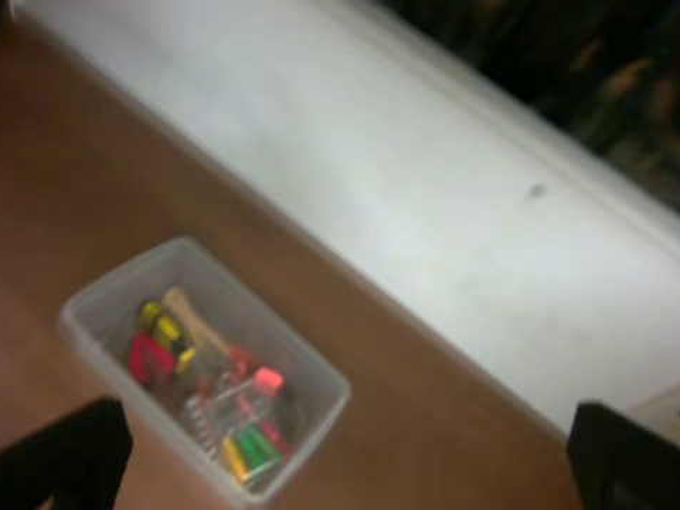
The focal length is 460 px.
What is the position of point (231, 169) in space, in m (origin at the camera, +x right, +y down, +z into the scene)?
(-0.211, -0.167, 0.901)

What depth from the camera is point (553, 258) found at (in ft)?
2.137

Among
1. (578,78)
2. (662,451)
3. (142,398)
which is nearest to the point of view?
(662,451)

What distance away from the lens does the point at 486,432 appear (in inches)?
29.54

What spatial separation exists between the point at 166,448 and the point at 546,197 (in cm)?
58.2

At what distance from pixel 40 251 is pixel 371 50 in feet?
1.790

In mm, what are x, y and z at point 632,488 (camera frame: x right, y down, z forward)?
(48, 39, 74)

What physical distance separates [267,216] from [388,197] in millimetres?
247

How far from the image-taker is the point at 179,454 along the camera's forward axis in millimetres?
560

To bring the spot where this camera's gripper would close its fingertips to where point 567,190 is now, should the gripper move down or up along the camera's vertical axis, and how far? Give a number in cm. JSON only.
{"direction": "up", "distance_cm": 11.9}

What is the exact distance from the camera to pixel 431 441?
70.2 cm

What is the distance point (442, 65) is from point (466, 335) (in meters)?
0.451

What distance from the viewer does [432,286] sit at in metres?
0.792

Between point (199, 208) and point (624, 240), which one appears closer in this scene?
point (624, 240)

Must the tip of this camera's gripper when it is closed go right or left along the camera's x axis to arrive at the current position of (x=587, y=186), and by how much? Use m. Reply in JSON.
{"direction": "right", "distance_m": 0.314}

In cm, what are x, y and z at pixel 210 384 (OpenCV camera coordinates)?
(-17.2, 17.2, 61.5)

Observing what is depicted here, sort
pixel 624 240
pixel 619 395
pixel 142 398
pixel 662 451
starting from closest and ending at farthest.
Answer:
pixel 662 451 < pixel 142 398 < pixel 624 240 < pixel 619 395

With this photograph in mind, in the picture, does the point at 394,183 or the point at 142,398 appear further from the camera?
the point at 394,183

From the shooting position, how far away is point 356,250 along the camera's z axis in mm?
843

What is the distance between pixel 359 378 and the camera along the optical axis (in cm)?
72.2

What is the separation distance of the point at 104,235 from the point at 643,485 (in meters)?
0.759

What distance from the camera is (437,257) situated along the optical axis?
2.480 ft

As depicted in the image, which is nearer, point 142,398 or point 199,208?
point 142,398

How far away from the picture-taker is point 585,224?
1.976 feet

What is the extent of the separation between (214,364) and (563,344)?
1.740 feet

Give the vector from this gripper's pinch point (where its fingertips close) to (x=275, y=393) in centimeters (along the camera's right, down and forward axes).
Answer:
(-9.2, 15.9, 55.1)

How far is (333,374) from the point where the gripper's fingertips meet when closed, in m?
0.511
